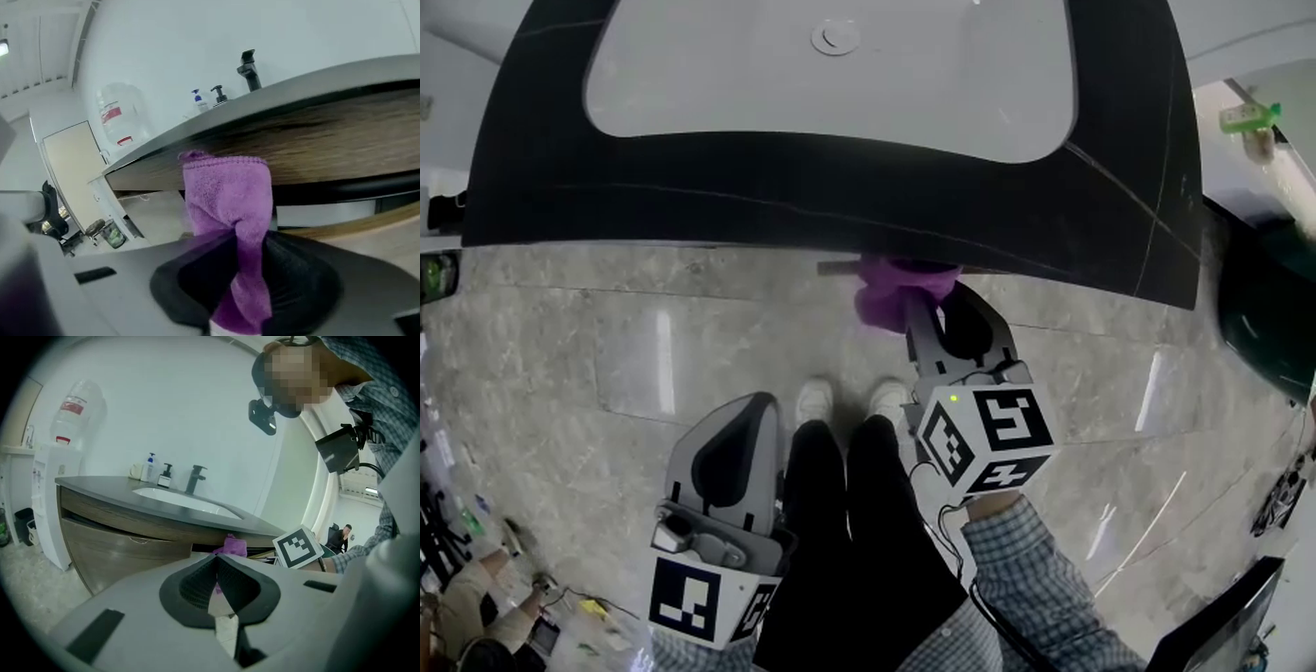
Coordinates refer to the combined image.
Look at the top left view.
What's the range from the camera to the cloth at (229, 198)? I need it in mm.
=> It's roughly 97mm from the lens.
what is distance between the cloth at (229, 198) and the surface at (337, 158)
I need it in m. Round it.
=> Around 0.08m, point to point.
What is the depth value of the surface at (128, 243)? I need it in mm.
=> I'd estimate 1557mm.
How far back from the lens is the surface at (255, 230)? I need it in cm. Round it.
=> Approximately 9cm.
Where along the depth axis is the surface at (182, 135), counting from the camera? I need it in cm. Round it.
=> 12cm from the camera.
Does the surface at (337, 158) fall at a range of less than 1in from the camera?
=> No
